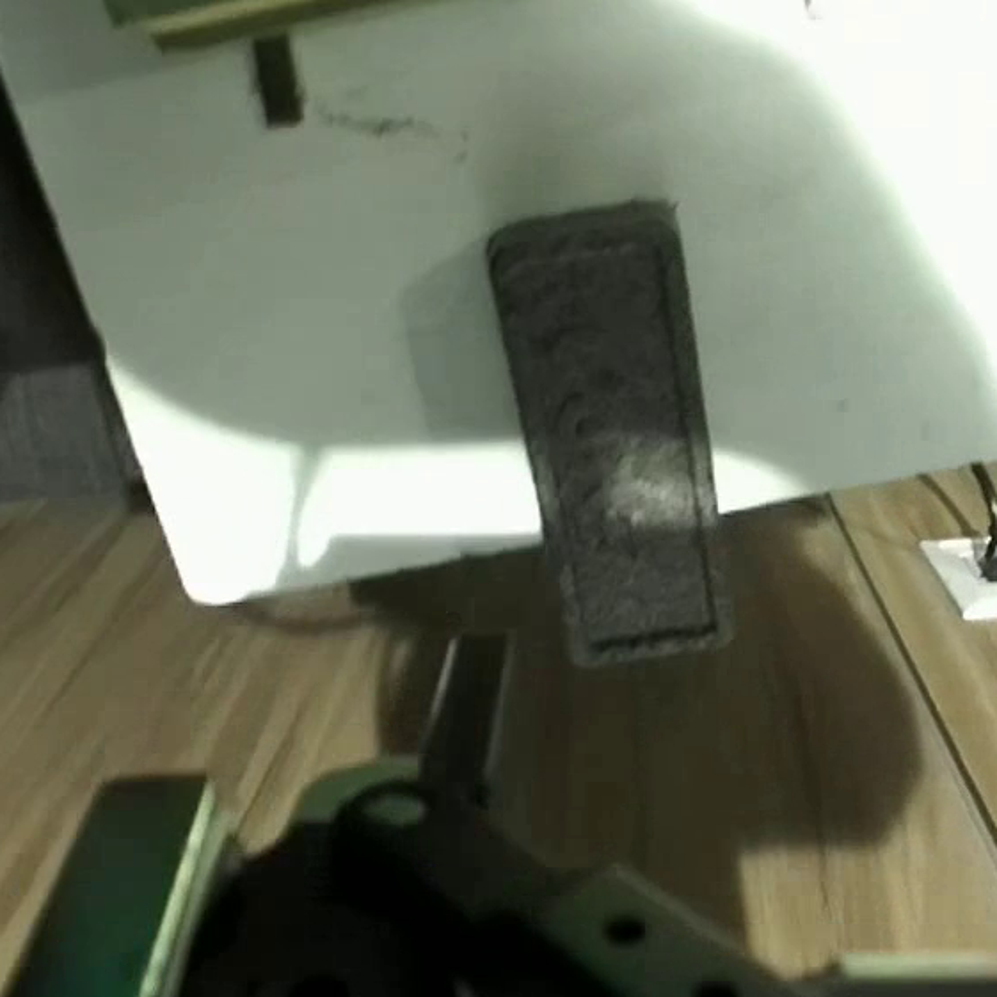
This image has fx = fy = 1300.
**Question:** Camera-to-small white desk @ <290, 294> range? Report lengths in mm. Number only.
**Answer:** 364

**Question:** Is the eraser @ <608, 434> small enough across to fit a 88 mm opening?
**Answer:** Yes

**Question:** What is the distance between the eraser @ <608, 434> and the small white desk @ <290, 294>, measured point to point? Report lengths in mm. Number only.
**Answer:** 100

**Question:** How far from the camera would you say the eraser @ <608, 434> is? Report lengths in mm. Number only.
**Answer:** 345

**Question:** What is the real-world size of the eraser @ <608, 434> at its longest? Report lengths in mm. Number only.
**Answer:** 125

